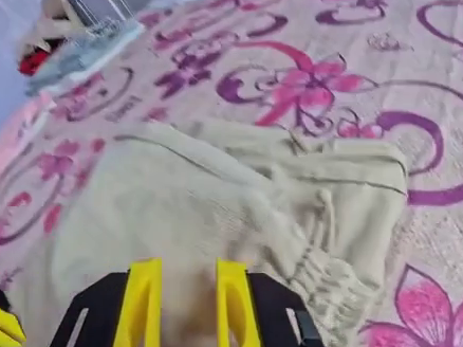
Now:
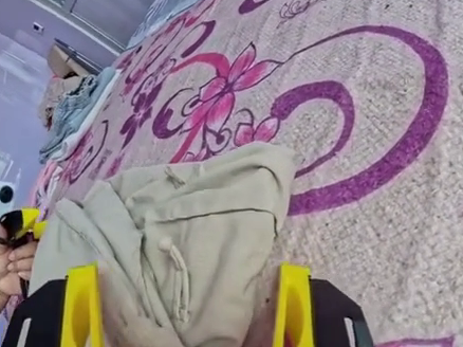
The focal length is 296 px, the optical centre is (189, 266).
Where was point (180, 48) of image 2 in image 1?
[242, 27]
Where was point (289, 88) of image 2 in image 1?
[390, 108]
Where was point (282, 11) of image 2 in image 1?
[370, 40]
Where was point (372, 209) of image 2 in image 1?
[456, 215]
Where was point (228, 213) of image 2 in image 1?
[379, 187]
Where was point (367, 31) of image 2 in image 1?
[449, 91]
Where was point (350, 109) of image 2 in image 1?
[440, 144]
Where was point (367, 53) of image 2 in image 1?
[450, 108]
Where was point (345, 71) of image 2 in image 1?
[435, 115]
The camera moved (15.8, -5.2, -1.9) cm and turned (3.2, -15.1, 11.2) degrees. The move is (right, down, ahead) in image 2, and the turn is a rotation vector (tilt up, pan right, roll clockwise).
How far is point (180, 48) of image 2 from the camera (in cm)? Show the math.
Match in image 1: (242, 27)
Lens distortion: too large to triangulate
Depth ≈ 50.7 cm
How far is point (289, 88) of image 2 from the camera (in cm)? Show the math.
Match in image 1: (390, 108)
Lens distortion: too large to triangulate
Depth ≈ 23.0 cm
